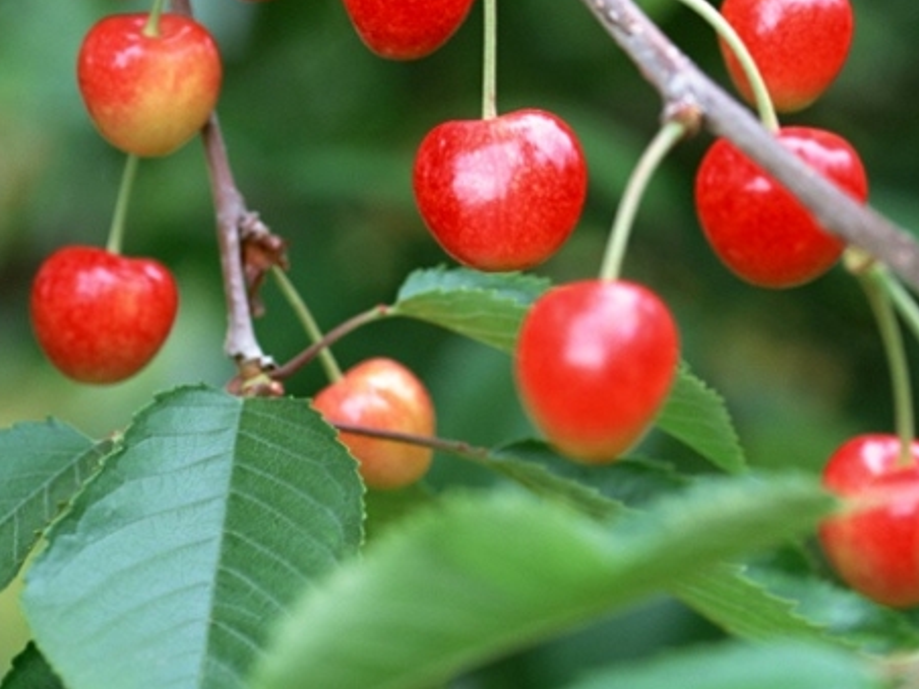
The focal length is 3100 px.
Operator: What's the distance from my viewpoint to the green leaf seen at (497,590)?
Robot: ~33.3 cm
